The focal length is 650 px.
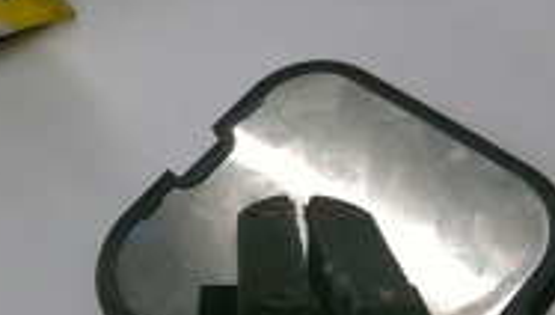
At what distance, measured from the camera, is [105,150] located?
0.257 meters

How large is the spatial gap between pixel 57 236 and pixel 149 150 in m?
0.048

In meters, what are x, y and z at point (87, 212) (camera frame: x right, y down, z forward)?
(-0.073, 0.021, 0.242)

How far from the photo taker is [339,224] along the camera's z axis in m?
0.104

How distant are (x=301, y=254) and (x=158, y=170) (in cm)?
16.0

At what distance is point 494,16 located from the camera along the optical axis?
25.2cm

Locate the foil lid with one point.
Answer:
(422,176)

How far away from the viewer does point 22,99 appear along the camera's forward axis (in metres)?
0.283

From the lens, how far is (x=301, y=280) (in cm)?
8.6

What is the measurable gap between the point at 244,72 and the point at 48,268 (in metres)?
0.108

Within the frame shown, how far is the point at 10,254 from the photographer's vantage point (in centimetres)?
23.9

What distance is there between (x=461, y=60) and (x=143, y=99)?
0.125m

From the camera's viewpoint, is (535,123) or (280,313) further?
(535,123)

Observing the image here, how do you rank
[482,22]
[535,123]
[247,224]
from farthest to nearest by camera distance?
[482,22]
[535,123]
[247,224]

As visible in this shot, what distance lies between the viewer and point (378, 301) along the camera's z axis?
0.079m

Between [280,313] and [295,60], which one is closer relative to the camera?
[280,313]

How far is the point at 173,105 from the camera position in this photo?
263 mm

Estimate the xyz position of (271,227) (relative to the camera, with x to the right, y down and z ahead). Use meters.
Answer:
(-0.001, 0.011, 0.104)
